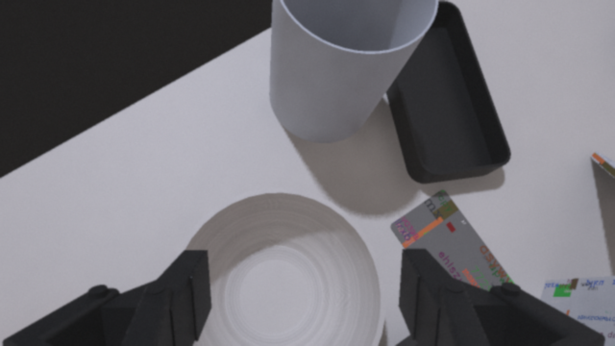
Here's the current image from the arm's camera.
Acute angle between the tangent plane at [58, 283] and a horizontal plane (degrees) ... 0
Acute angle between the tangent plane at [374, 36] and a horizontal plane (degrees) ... 89
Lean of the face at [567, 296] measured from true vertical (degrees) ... 0
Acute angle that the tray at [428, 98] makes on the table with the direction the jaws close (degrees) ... 80
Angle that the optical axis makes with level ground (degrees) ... 70
